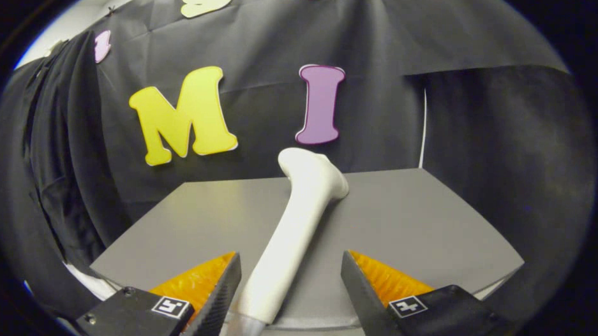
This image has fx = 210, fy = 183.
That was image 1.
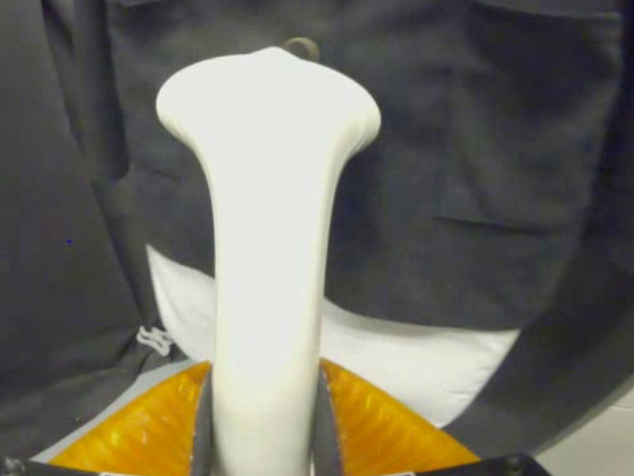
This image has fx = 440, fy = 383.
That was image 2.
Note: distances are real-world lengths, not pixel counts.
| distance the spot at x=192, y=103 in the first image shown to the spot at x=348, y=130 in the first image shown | 49.3 centimeters |
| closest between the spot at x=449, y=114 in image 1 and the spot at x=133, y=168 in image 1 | the spot at x=449, y=114 in image 1 |
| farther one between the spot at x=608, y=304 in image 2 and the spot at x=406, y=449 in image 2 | the spot at x=608, y=304 in image 2 |
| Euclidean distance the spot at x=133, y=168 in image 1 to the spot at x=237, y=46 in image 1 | 61.7 centimeters |
